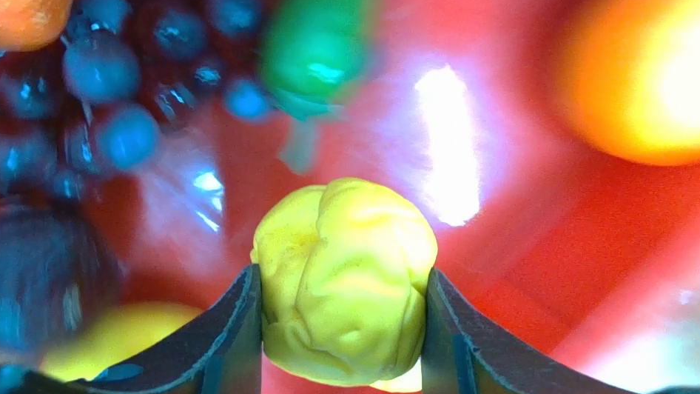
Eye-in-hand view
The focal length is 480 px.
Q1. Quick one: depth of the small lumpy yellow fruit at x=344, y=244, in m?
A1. That's 0.120 m.

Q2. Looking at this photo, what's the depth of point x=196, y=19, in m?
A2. Looks like 0.148 m.

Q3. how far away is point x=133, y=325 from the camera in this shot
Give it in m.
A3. 0.153 m.

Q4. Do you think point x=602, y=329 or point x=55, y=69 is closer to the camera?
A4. Point x=55, y=69 is closer.

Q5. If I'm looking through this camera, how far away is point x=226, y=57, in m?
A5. Point x=226, y=57 sits about 0.153 m away.

